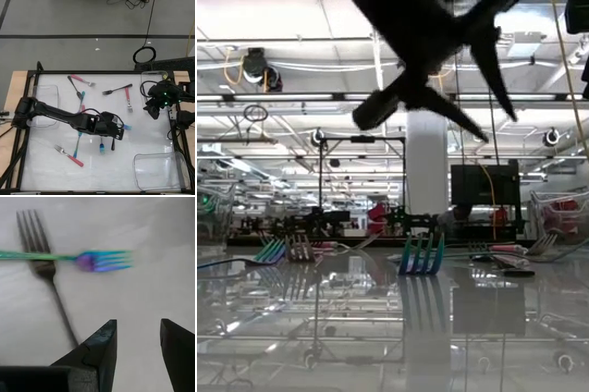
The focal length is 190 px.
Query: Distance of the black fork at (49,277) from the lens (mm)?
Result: 206 mm
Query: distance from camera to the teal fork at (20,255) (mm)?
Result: 196 mm
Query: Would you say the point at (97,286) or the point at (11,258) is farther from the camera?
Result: the point at (97,286)
